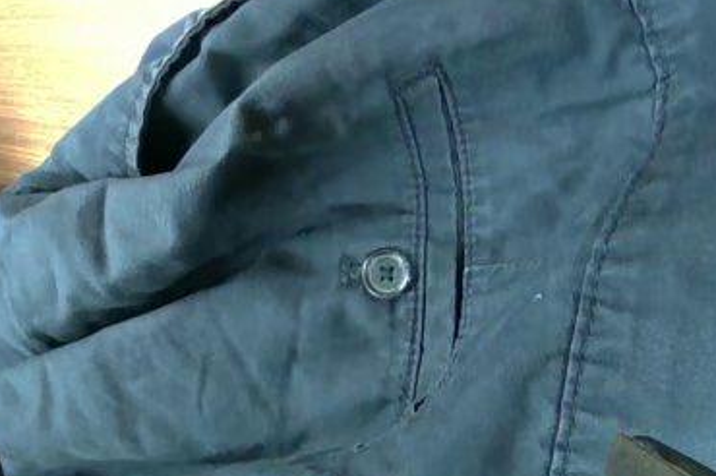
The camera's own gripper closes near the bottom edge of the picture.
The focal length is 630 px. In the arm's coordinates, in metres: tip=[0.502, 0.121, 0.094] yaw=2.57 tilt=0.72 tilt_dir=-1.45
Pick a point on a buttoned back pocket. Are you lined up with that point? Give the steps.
Buttoned back pocket: pixel (386, 273)
Going straight down, the gripper lands at: (485, 386)
Gap right in the image ~ -0.033 m
Gap up in the image ~ 0.032 m
Image right, in the arm's axes = (cos(yaw), sin(yaw)) = (cos(2.57), sin(2.57)) = (-0.841, 0.541)
Image up, in the arm's axes = (-sin(yaw), cos(yaw)) = (-0.541, -0.841)
Move = gap right * image right + gap up * image up = -0.033 * (-0.841, 0.541) + 0.032 * (-0.541, -0.841) = (0.010, -0.045) m
Target = tip + move = (0.502, 0.121) + (0.010, -0.045) = (0.512, 0.076) m
Distance to move = sqrt(0.010**2 + (-0.045)**2) = 0.046 m
Lined up (within 0.02 m)? 0.046 >= 0.02, so no
